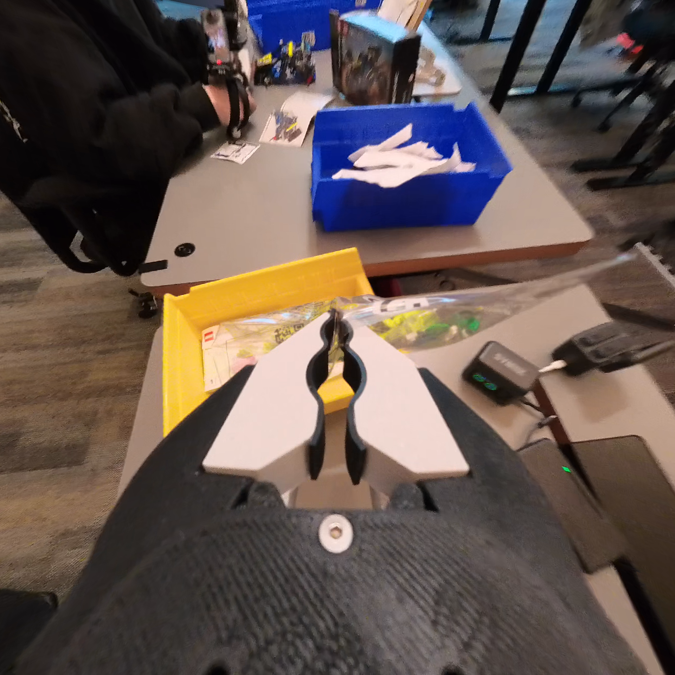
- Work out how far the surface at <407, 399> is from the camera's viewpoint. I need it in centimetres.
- 8.2 centimetres.
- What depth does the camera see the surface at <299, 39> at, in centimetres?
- 87.0 centimetres.
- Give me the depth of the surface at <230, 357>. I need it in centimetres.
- 42.5 centimetres.
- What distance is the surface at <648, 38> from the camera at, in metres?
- 1.679 metres.
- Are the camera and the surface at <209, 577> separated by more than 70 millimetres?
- No.
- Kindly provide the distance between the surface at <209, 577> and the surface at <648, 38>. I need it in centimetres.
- 307.0 centimetres.
